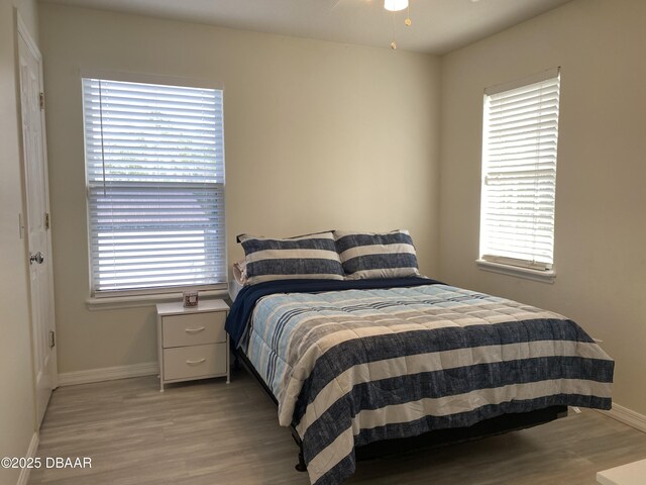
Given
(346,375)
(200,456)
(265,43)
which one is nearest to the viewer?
(346,375)

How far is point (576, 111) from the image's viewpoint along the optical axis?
3143mm

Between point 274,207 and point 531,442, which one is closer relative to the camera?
point 531,442

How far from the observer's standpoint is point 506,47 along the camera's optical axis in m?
3.70

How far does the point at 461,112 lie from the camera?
4.20 metres

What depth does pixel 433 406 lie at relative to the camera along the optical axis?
2.14 metres

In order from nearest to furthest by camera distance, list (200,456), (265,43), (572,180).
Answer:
(200,456), (572,180), (265,43)

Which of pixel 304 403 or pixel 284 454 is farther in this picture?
pixel 284 454

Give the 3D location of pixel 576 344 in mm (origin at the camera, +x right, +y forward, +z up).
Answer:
(1266, 2447, -506)

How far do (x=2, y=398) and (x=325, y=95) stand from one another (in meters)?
3.07

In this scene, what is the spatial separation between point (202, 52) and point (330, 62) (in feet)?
3.39

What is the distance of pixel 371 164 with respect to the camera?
4.24 m

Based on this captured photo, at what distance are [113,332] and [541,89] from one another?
3492mm

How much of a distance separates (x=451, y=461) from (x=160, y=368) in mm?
1947

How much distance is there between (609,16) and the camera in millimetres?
2920

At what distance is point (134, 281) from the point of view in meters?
3.59

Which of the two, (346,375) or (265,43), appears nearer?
(346,375)

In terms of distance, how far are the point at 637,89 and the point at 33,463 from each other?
3.75m

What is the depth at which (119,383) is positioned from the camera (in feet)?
11.4

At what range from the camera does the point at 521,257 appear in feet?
12.0

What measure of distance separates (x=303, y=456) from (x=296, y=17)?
2861 millimetres

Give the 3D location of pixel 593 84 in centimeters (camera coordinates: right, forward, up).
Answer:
(167, 304, 98)

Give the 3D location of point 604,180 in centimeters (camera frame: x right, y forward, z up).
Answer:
(172, 299, 38)
